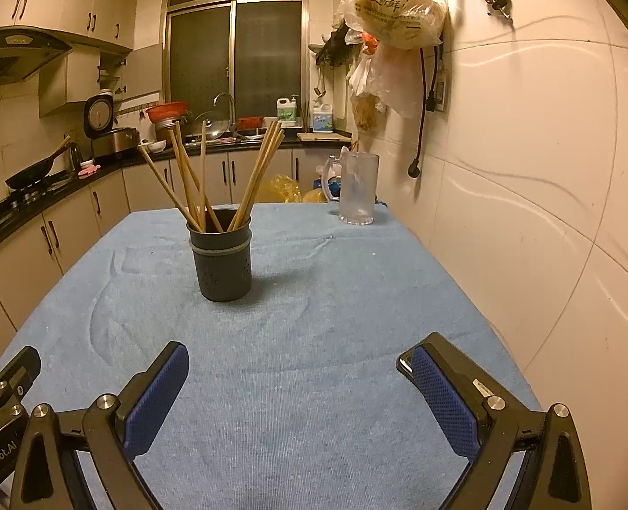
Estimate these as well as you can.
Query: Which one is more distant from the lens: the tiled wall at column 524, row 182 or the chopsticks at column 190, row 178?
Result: tiled wall
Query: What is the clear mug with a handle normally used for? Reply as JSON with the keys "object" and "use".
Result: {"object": "clear mug", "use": "holding drinks"}
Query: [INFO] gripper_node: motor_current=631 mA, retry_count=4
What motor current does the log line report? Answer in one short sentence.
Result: The log reports a motor current of 631 mA.
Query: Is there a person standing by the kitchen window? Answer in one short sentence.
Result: No, nobody is standing by the window.
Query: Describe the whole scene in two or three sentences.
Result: This is a kitchen with a table covered in a blue cloth, on which stand a dark container of wooden sticks and a clear mug. Behind it are pale cabinets, a dark counter with a sink and bottles, and a window, with plastic bags hanging near the tiled wall on the right. Two dark gripper fingers with blue pads reach in from the bottom of the view.
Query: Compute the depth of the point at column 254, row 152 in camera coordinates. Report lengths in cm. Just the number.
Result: 141.7
